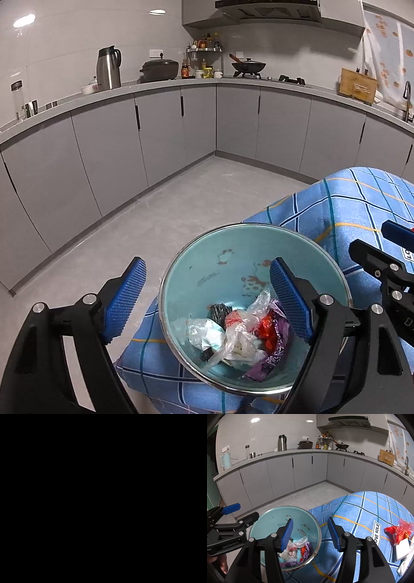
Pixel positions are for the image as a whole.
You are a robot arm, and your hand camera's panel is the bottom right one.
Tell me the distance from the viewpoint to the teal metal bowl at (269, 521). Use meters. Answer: 0.275 meters
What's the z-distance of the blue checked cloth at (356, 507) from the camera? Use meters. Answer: 0.244 meters
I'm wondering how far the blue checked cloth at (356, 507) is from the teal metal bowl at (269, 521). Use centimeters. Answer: 32.5 centimeters
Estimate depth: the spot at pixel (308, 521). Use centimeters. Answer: 27.4 centimeters
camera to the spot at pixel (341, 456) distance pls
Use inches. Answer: 50.7 inches
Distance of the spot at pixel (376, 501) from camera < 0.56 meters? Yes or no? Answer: yes
